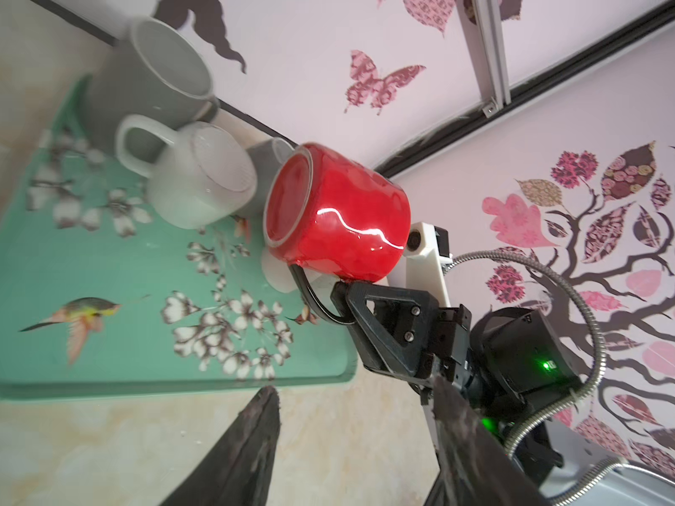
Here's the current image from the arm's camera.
side offset from the jaws to the grey mug at (150,74):
Left by 173 millimetres.
left or right from the jaws to the white mug at (198,184):
Left.
fingers to the grey mug at (150,74) forward along the gripper's pointing direction:
214 millimetres.
wrist frame vert delta from the gripper axis to the white mug at (198,184):
Up by 11 millimetres.
range to the white mug at (198,184):
279 millimetres.
